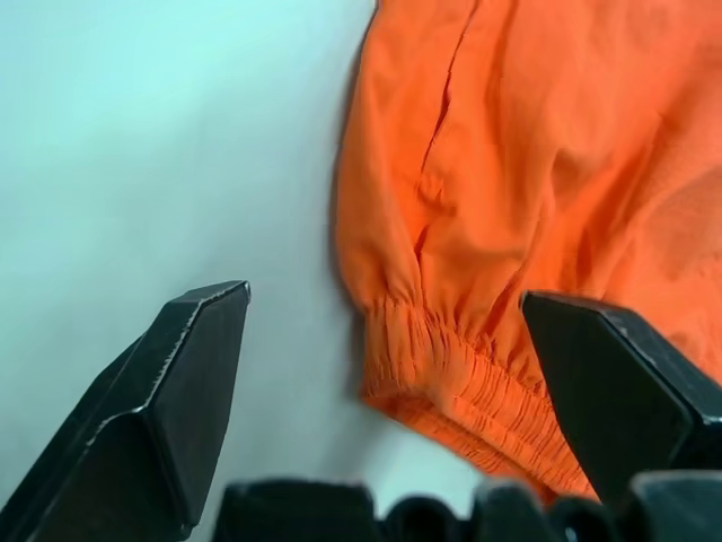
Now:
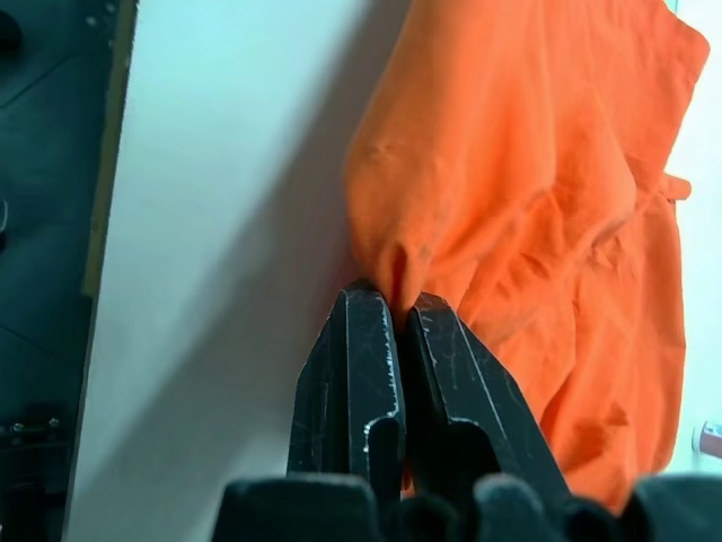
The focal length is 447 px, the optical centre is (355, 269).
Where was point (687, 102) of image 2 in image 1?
out of view
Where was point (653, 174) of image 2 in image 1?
out of view
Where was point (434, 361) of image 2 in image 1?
on the gripper
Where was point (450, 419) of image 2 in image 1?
on the gripper
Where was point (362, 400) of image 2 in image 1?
on the gripper
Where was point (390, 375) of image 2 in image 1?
on the gripper
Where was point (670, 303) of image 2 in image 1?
out of view
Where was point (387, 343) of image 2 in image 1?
on the gripper
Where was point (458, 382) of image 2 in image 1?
on the gripper
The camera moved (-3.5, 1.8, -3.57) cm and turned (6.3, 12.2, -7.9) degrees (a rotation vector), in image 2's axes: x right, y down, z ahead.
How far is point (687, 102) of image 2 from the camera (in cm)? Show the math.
Same point in image 1: out of view, so can't triangulate
Depth: about 23.8 cm
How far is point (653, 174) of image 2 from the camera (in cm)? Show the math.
Same point in image 1: out of view, so can't triangulate
Depth: about 23.3 cm
